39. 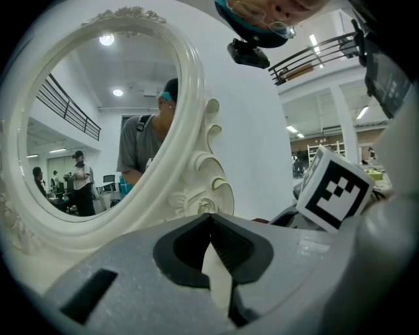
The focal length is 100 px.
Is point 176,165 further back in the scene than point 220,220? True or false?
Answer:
true
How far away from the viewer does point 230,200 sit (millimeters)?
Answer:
202
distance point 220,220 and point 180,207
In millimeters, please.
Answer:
89
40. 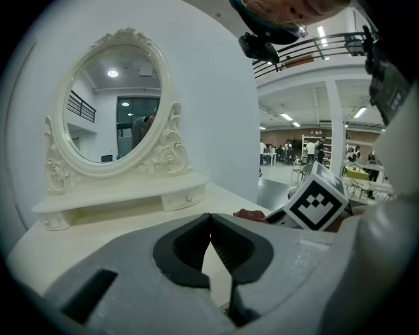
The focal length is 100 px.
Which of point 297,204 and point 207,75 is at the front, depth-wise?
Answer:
point 297,204
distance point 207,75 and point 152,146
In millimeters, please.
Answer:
501
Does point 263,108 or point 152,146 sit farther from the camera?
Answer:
point 263,108
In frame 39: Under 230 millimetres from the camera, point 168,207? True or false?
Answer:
true
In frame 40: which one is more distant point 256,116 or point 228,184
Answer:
point 256,116
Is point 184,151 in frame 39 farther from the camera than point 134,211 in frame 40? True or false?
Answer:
false
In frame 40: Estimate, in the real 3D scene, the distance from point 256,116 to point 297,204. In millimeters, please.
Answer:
902
